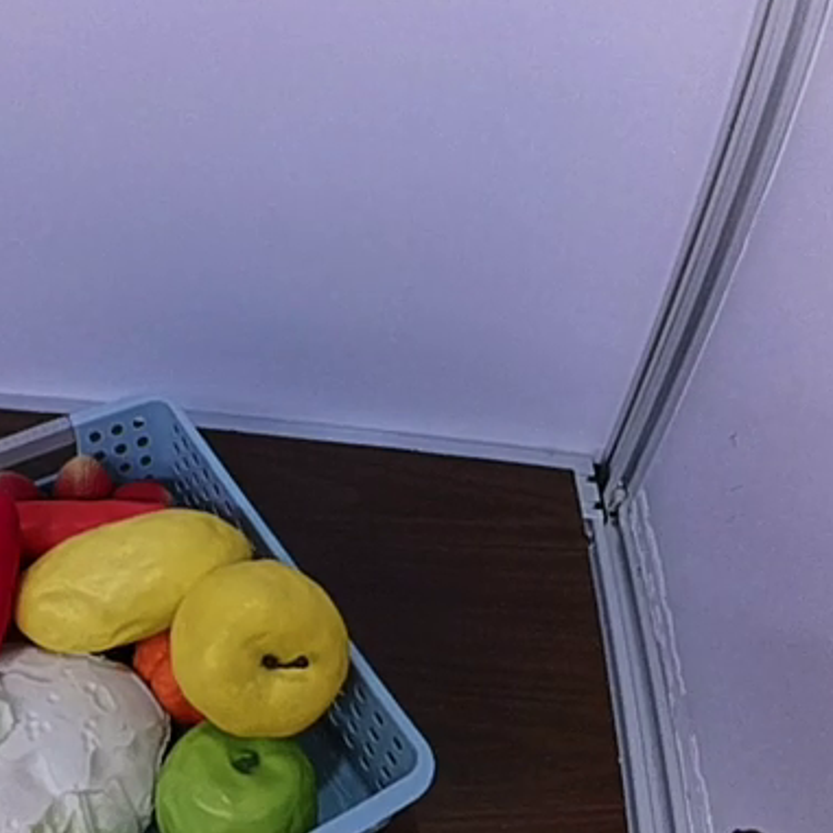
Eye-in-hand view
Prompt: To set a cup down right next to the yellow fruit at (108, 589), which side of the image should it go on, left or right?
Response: left

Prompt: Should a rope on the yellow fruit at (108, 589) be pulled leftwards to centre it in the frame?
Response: no

